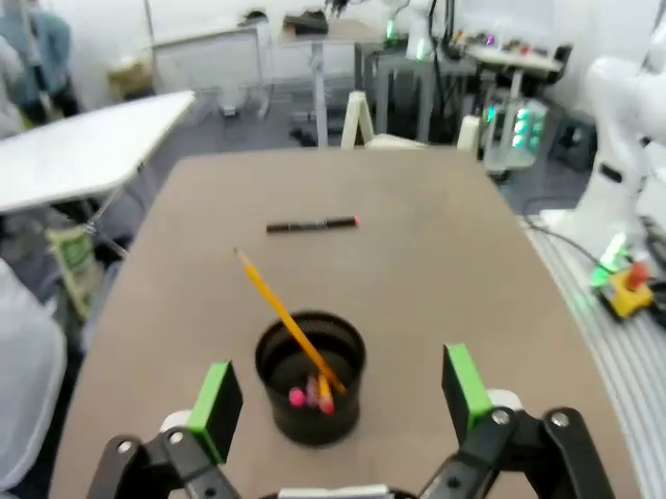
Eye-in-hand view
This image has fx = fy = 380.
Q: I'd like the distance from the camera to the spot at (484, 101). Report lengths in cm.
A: 246.3 cm
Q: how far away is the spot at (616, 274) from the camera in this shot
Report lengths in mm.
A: 561 mm
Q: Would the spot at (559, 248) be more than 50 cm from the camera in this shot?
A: Yes
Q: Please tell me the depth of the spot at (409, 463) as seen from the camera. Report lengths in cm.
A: 29.9 cm
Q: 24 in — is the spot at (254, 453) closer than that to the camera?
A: Yes
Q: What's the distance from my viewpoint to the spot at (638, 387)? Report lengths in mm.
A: 453 mm
